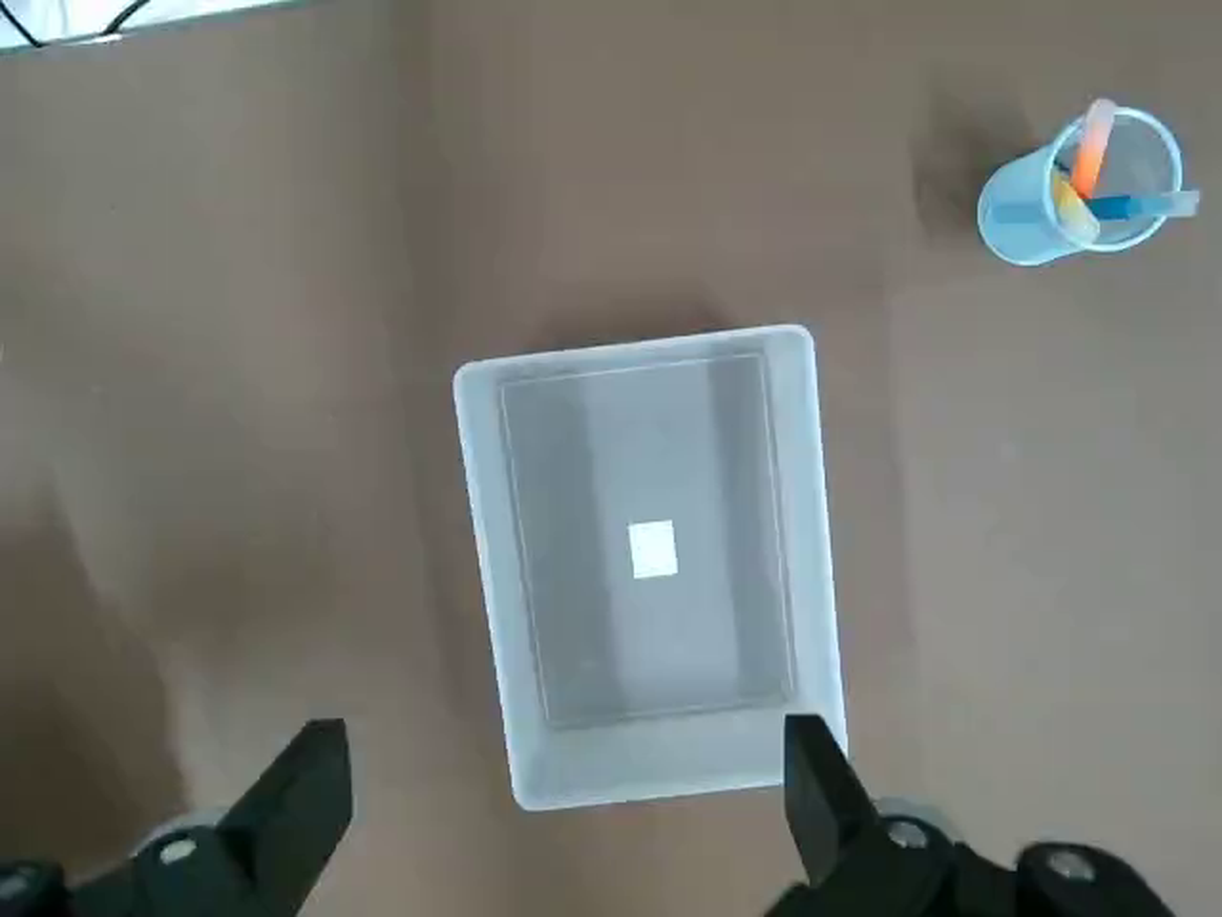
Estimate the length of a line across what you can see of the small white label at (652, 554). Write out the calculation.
Real span ≈ 4.4 cm
Edges: (649, 522), (655, 575)
Span in the image = √((655 − 649)² + (575 − 522)²) = 53 px
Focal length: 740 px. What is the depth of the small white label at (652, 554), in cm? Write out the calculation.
Distance from the camera = focal length × real span ÷ span in the image = 740 × 4.4 ÷ 53 = 61.4 cm
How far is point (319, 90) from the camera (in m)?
0.562
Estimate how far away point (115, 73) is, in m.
0.562
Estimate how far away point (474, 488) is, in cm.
50.2
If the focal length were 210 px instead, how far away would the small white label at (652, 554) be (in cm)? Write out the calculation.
Distance from the camera = focal length × real span ÷ span in the image = 210 × 4.4 ÷ 53 = 17.4 cm
